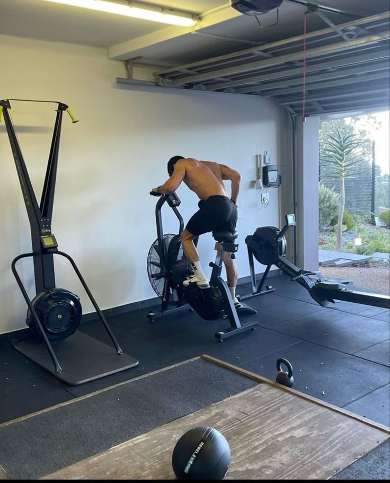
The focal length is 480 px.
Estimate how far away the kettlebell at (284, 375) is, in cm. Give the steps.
Opposite edges: (285, 358), (284, 386)
Real size ~ 15.0 cm
Apparent size = sqrt((285 - 284)**2 + (386 - 358)**2) = 28 px
Depth = focal length * real size / apparent size = 480 * 15.0 / 28 = 257.1 cm
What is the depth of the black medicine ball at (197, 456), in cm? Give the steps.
Opposite edges: (171, 455), (231, 455)
Real size ~ 21.5 cm
Apparent size = 231 - 171 = 60 px
Depth = focal length * real size / apparent size = 480 * 21.5 / 60 = 172.0 cm
